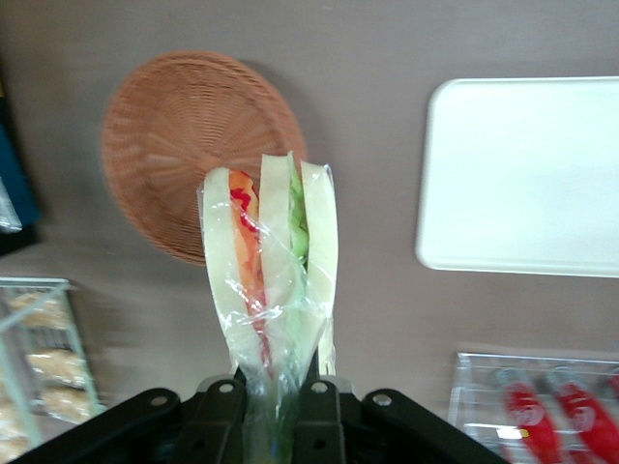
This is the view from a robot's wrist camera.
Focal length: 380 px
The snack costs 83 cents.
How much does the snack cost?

The snack costs 83 cents.

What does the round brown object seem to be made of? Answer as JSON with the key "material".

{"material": "wicker"}

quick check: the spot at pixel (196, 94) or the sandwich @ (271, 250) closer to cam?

the sandwich @ (271, 250)

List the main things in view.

Wrapped sandwich, round basket, white tray, red items in a clear container, wrapped items in a basket, black gripper

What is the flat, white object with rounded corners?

A tray

